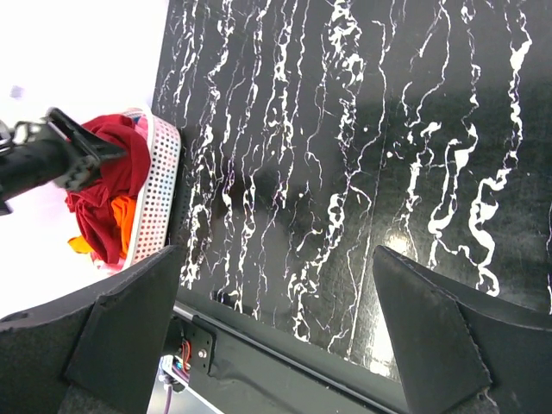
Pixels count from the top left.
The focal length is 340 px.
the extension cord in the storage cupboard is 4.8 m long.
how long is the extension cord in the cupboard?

it's 4.8 m long.

The spot seen at <123, 216> vs the surface at <29, 188>: is the first one farther from the camera? Return a boolean.

true

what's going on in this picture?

a gripper's two dark fingers hang over an empty marble-patterned surface, with a white perforated basket of cloth items and part of a black device off to the left.

Need depth of the surface at <375, 155> from the camera. Measure in centimeters.

41.8 centimetres

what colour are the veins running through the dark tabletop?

the veins are white.

